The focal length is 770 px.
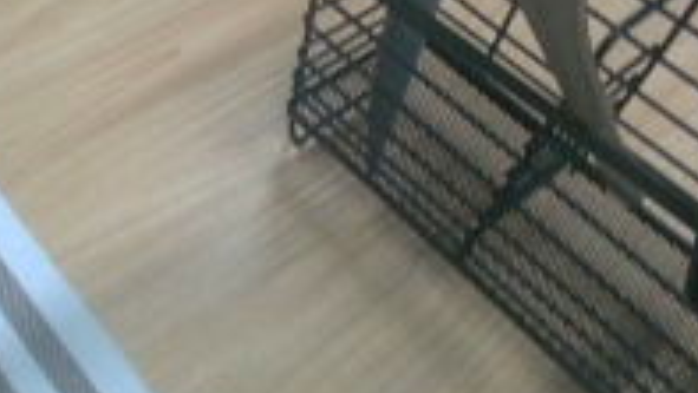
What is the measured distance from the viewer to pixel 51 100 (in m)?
0.337

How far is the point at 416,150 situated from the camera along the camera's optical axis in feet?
1.180

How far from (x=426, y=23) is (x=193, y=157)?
143 mm

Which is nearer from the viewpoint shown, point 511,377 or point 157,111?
point 511,377

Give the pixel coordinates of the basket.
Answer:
[490, 214]

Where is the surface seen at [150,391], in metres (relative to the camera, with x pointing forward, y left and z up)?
(0.277, 0.072, -0.070)

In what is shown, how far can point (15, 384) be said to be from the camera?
0.268m

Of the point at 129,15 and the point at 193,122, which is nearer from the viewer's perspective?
the point at 193,122

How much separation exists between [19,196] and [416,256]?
0.167 meters

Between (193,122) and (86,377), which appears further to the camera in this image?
(193,122)

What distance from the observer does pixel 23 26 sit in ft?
1.176

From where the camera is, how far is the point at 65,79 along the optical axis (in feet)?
1.133

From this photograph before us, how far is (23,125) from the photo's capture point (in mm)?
327

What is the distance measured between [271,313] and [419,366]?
0.059 metres

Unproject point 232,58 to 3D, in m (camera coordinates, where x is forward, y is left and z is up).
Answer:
(0.371, 0.058, 0.068)

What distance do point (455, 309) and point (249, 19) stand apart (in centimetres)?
17.8

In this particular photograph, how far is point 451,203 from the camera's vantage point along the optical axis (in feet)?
1.136

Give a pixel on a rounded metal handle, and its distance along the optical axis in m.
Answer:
(558,1), 0.132 m

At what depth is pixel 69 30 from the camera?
14.29 inches
